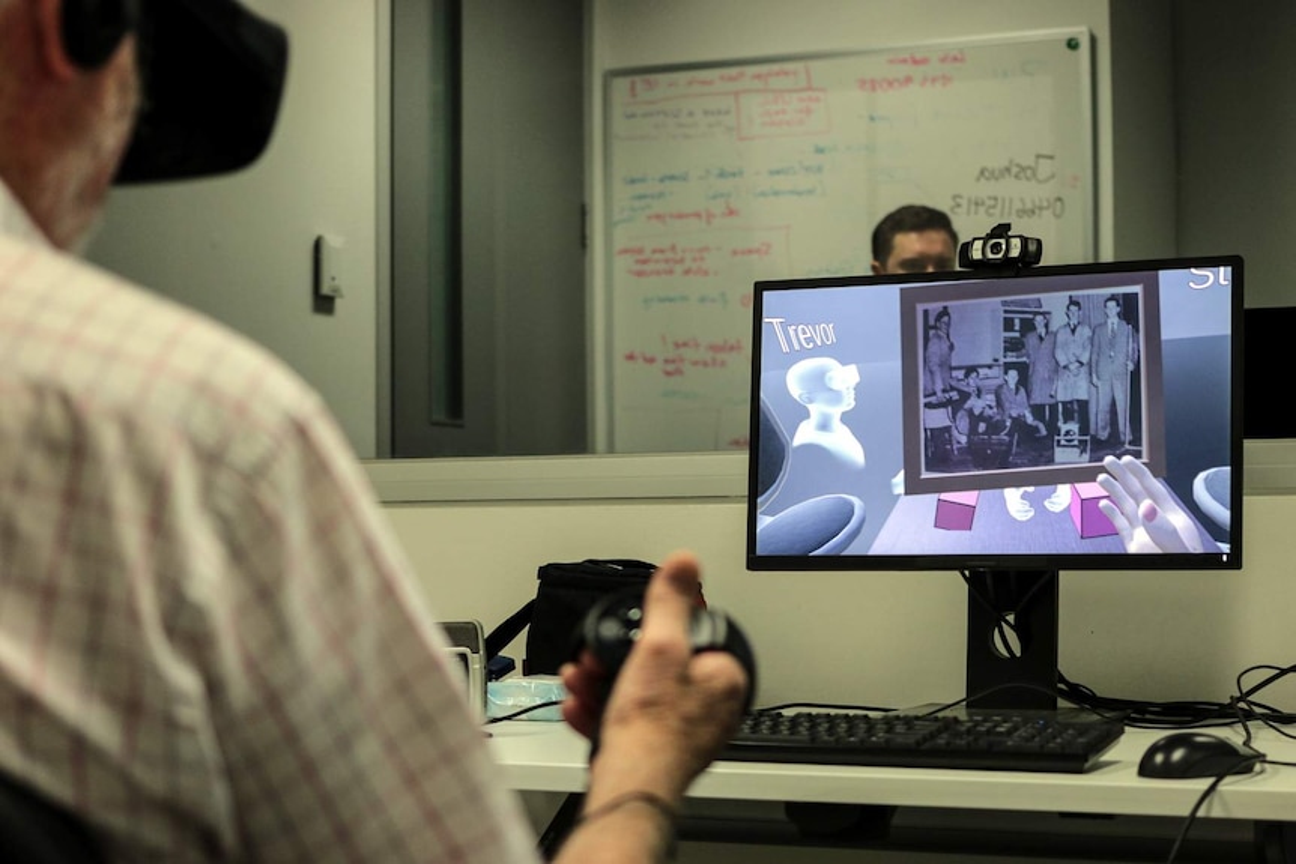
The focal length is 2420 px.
<question>is the computer mouse at <1197, 756> nearer to camera compared to the computer monitor at <996, 436>
Answer in JSON.</question>
<answer>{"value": true}</answer>
<question>How far apart are the black hand controller at <627, 622> and the computer monitor at <996, 436> in real space, point to point, in metres? Answer in JSON.</question>
<answer>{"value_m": 0.98}</answer>
<question>What's the z-distance of the monitor stand at <1020, 654> from the camera, in metres? Answer in JSON.</question>
<answer>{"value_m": 2.66}</answer>
<question>Depth-wise, which is further back, the point at <1176, 490> or the black hand controller at <627, 622>? Answer in JSON.</question>
<answer>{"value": "point at <1176, 490>"}</answer>
<question>what depth is the point at <101, 466> at
In metres, please. Answer in JSON.</question>
<answer>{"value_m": 1.39}</answer>
